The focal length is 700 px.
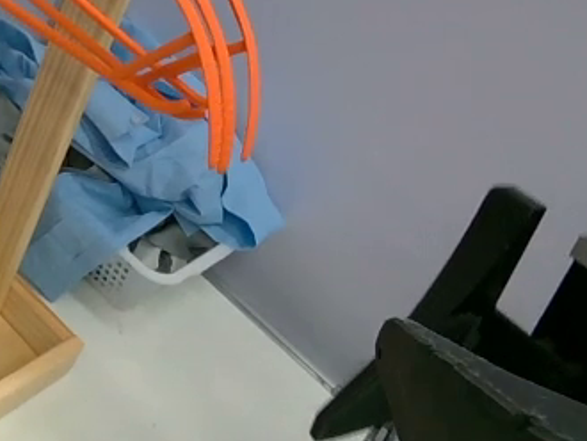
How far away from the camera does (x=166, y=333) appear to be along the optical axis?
0.817m

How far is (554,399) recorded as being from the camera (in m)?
0.104

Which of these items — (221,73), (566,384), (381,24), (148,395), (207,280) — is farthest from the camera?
(207,280)

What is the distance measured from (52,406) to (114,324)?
141 mm

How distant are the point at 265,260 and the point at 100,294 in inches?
10.19

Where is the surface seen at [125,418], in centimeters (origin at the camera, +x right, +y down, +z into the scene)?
(-17.4, 20.7, 69.9)

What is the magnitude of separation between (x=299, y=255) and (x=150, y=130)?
0.908ft

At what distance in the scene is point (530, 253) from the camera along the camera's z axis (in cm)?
82.9

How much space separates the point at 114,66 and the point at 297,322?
627 millimetres

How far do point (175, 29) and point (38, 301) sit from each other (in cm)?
43.0

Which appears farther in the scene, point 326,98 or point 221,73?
point 326,98

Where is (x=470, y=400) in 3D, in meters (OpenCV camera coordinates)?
(0.026, 0.027, 0.108)

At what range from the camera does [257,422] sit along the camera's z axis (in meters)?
0.797

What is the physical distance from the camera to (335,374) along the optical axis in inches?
37.45

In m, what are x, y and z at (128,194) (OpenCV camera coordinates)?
(-0.187, -0.029, 0.769)

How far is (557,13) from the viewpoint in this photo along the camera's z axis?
74.6 centimetres

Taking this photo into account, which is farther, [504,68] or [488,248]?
[504,68]

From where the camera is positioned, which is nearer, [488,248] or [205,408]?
[488,248]

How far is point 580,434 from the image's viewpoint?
0.287 feet

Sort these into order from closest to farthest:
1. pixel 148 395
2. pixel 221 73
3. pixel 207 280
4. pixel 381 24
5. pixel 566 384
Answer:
pixel 566 384
pixel 221 73
pixel 148 395
pixel 381 24
pixel 207 280

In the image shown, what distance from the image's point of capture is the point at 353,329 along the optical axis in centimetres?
95.3

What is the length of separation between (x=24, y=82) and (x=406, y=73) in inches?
17.07

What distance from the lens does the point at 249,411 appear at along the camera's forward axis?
0.803 meters
